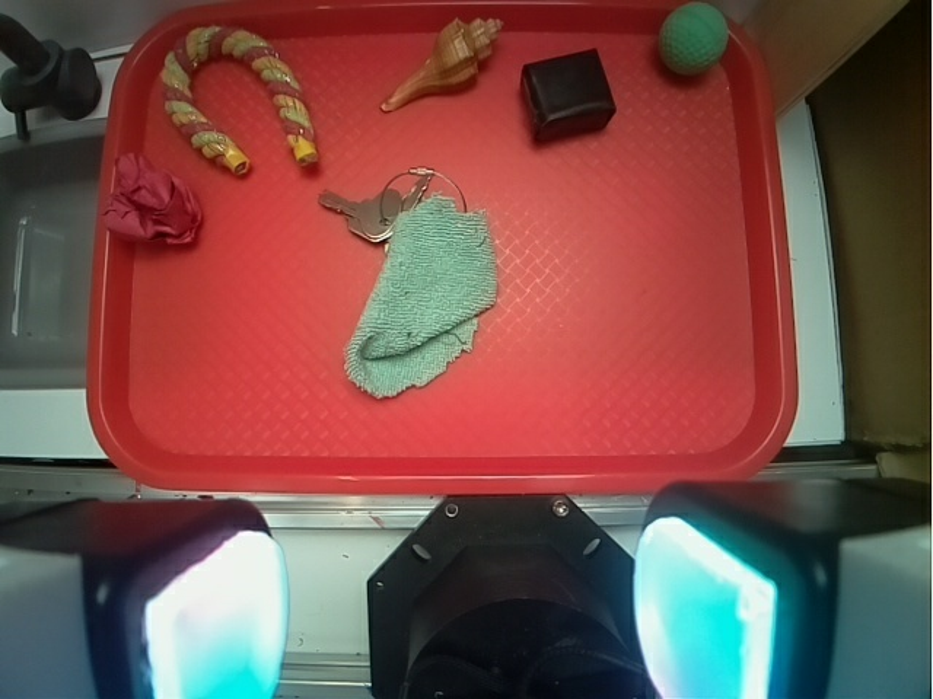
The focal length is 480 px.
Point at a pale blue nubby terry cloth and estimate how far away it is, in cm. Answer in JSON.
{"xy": [426, 299], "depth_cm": 29.3}
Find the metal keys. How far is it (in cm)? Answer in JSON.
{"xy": [373, 207], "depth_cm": 30.4}
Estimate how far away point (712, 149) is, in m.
0.305
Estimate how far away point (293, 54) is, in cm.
31.4
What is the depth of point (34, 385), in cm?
31.6
